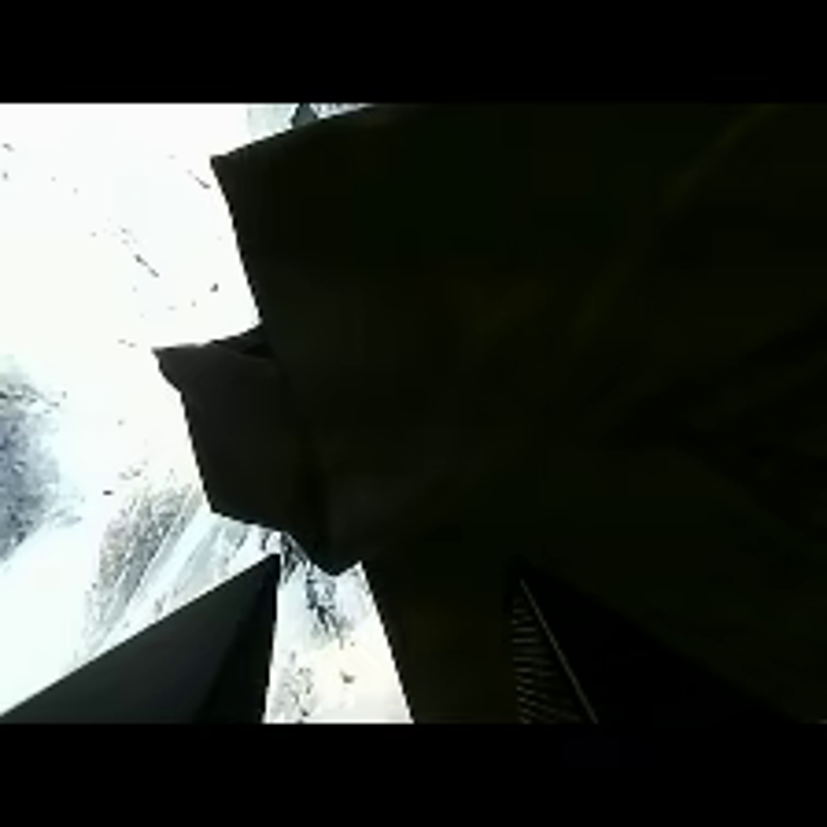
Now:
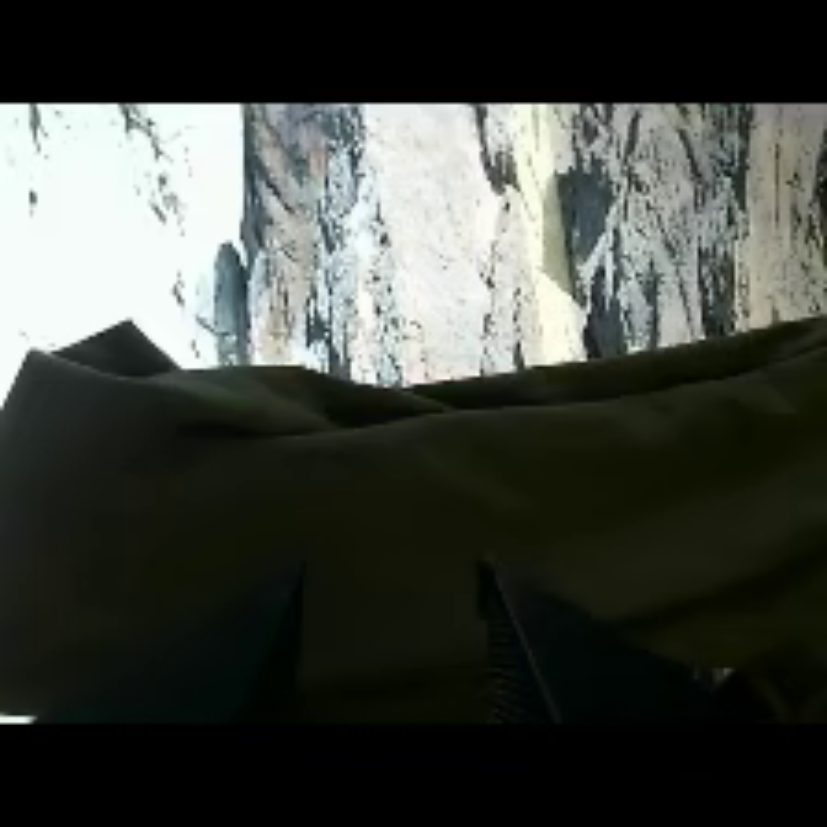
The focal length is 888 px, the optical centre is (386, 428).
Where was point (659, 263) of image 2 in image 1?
out of view
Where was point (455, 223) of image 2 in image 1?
out of view
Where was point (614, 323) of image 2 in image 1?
out of view
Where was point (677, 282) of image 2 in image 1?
out of view
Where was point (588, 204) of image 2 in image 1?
out of view
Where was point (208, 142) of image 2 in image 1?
out of view
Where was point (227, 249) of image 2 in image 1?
out of view
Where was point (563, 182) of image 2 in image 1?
out of view
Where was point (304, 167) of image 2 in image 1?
out of view
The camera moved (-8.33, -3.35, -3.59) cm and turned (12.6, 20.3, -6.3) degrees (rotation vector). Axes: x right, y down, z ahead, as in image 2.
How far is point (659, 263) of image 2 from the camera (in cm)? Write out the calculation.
Match in image 1: out of view, so can't triangulate
Depth by eye ≈ 53.3 cm
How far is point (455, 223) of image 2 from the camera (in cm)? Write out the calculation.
Match in image 1: out of view, so can't triangulate
Depth by eye ≈ 45.4 cm
